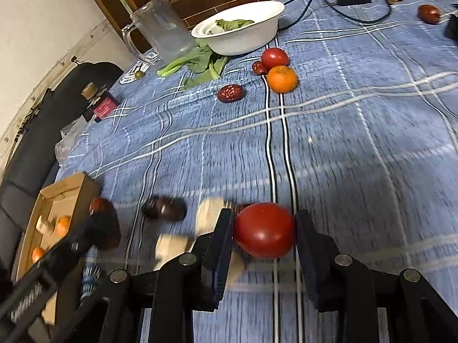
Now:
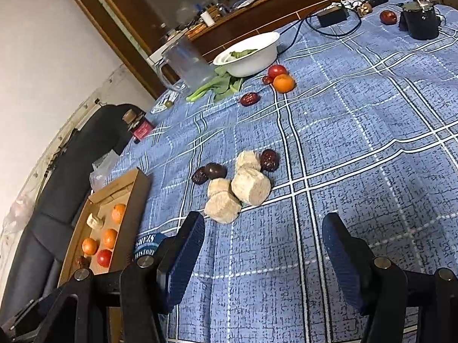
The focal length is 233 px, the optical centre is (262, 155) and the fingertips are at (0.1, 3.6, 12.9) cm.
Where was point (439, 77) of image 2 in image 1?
out of view
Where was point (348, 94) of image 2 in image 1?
[378, 123]
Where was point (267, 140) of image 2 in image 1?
[248, 174]
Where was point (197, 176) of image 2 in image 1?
[149, 206]
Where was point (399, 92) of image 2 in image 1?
[454, 144]
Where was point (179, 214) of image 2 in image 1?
[126, 254]
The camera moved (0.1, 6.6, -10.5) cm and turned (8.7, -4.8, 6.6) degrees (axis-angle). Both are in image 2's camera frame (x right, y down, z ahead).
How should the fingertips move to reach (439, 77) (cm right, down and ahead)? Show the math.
In image 1: out of view, so can't triangulate
Depth ≈ 21.1 cm
Right of the camera ≈ 21.7 cm
Down from the camera ≈ -9.5 cm
Offset = (right, down, depth) - fingertips = (21.7, -9.5, 21.1) - (0.1, 3.6, 12.9) = (21.6, -13.1, 8.2) cm
Between the fingers? no
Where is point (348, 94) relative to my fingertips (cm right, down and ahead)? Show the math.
In image 1: (378, 123)
Lens distortion: large, but it has little effect on this depth
With the camera's turn undone = (378, 123) rotated by (-8.7, 4.8, -6.6) degrees = (399, 143)
Parallax in x = 399 - 348 = 51 px
Pixels from centre = 399 - 262 = 137 px
Depth = (focal length · move right - pixels from centre · move ahead) / parallax = (233 · 0.1 - 137 · (-10.5)) / 51 = (23.3 - (-1438.5)) / 51 = 1461.8 / 51 = 28.7 cm
Right of the camera ≈ 11.5 cm
Down from the camera ≈ -8.0 cm
Offset = (right, down, depth) - fingertips = (11.5, -8.0, 28.7) - (0.1, 3.6, 12.9) = (11.4, -11.6, 15.8) cm
Between the fingers? no
